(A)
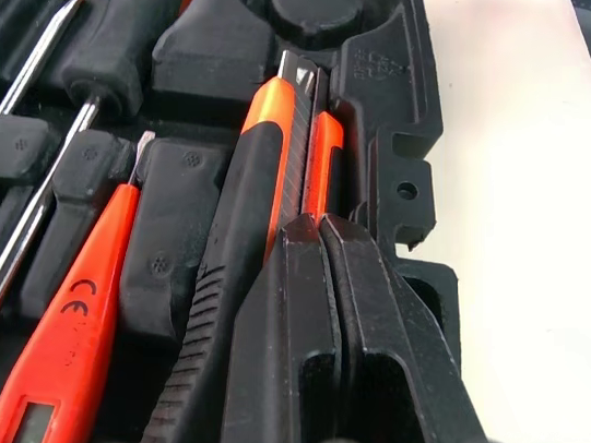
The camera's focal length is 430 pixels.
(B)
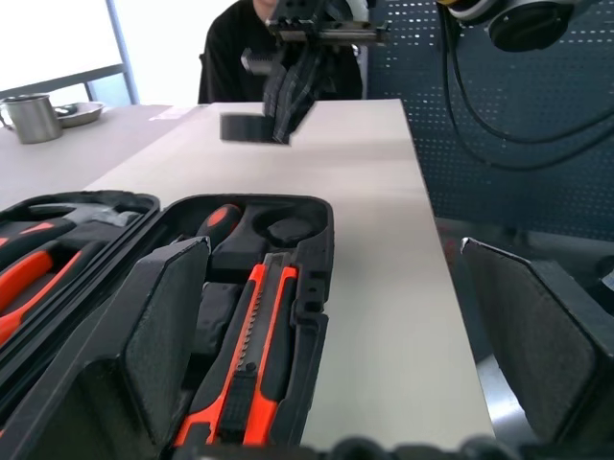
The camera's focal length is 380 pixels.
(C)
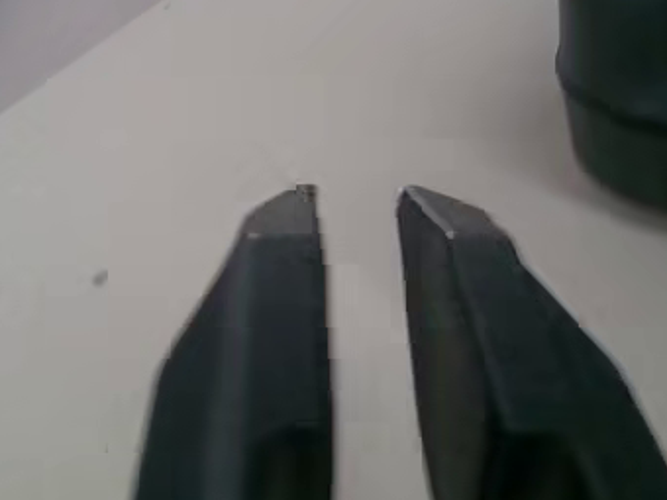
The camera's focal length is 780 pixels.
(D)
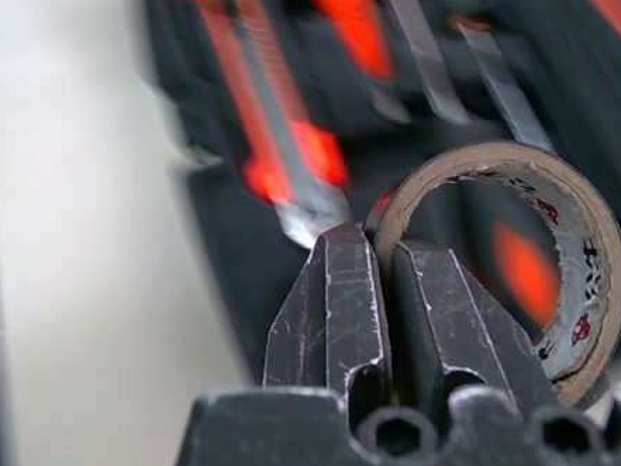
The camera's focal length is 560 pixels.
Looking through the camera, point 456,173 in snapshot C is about 18 centimeters away.
